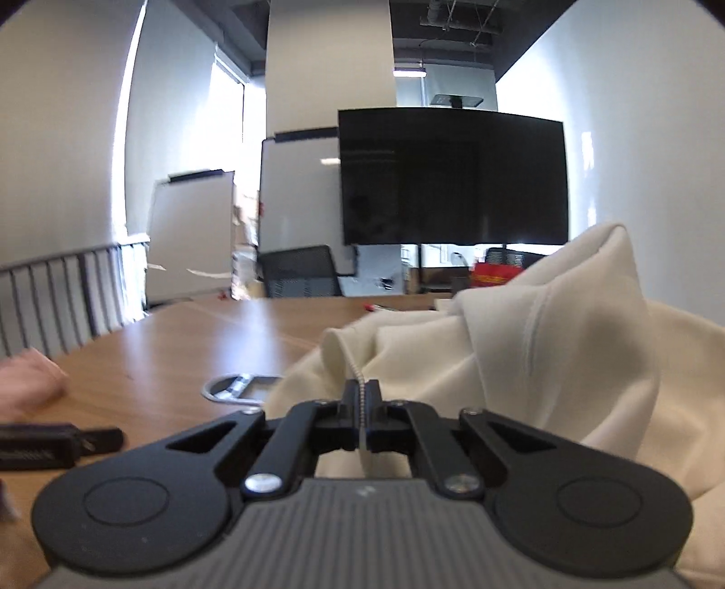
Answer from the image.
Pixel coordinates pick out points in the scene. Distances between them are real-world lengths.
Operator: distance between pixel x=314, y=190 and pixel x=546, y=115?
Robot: Approx. 5.4 feet.
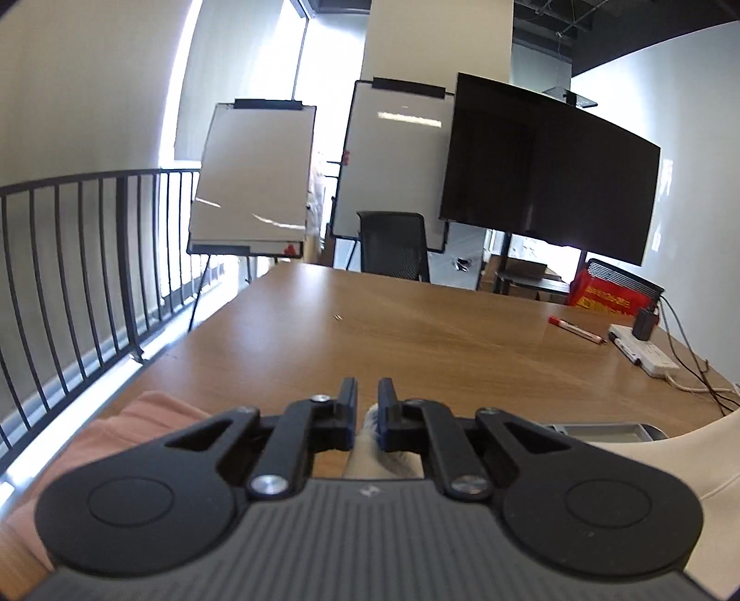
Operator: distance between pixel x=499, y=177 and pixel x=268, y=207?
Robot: Approx. 3.2 feet.
